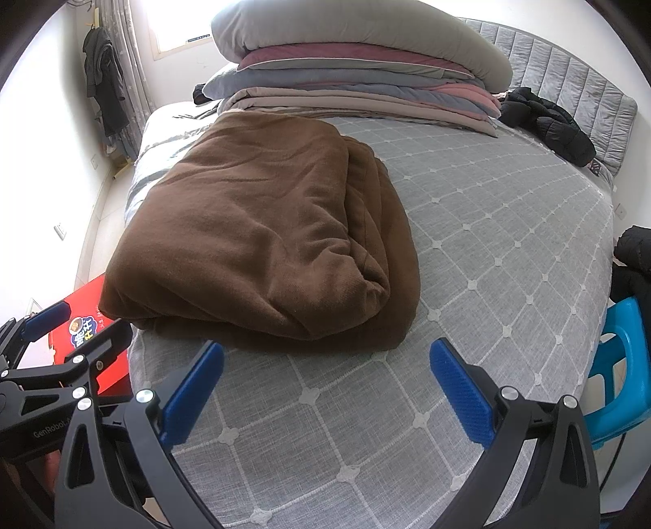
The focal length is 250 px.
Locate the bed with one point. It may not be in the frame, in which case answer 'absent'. (489,243)
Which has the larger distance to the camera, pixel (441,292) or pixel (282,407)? Pixel (441,292), by depth.
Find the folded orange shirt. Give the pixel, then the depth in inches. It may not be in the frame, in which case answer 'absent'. absent
